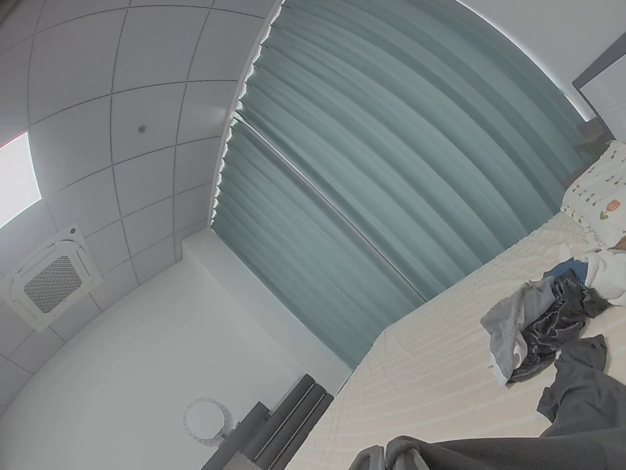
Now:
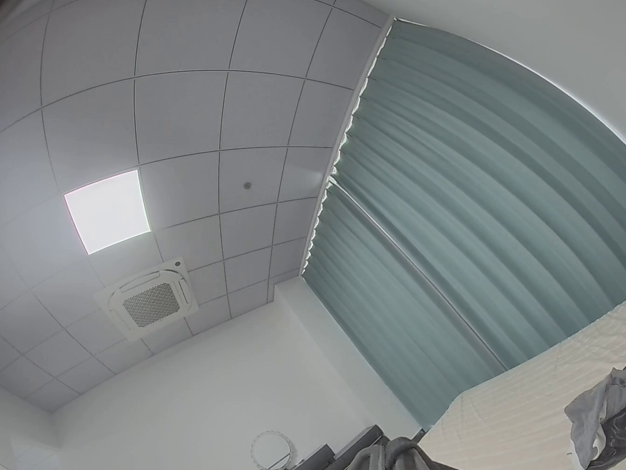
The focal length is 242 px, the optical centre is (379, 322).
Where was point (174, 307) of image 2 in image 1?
[76, 282]
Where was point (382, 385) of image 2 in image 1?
[308, 333]
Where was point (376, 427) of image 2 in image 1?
[307, 376]
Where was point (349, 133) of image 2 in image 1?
[256, 64]
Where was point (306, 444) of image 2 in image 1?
[240, 406]
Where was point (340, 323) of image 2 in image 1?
[257, 274]
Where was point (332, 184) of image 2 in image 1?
[237, 120]
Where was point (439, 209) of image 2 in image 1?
[351, 139]
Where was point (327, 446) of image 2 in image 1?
[260, 404]
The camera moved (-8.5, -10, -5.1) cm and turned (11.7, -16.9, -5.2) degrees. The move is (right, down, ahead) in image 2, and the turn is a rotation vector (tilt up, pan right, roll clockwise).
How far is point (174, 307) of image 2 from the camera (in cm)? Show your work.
In image 1: (76, 282)
Lens distortion: too large to triangulate
Depth by eye ≈ 221.7 cm
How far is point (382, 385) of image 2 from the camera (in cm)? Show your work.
In image 1: (308, 333)
Lens distortion: small
With the camera's turn undone = (308, 333) rotated by (-11.7, 16.9, 5.2) degrees = (378, 379)
Disparity in y = 379 - 385 = -6 px, too small to triangulate
Depth by eye ≈ 325.0 cm
